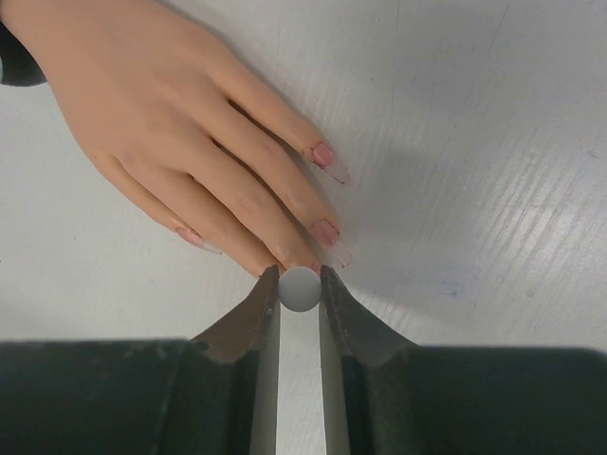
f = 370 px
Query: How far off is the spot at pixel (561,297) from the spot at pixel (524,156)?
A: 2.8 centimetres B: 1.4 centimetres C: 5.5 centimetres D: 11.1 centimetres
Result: C
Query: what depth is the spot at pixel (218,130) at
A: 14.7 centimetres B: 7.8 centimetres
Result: A
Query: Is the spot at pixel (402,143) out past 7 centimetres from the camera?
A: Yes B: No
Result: A
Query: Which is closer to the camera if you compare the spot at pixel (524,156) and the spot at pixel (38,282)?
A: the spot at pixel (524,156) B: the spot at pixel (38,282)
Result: A
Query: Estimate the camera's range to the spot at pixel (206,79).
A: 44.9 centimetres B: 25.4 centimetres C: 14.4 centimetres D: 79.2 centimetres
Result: C
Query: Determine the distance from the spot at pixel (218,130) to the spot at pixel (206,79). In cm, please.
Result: 2.0 centimetres
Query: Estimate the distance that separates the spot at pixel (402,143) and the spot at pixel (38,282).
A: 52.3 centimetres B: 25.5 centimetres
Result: B
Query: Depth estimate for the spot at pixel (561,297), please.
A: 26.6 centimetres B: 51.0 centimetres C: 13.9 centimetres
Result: C
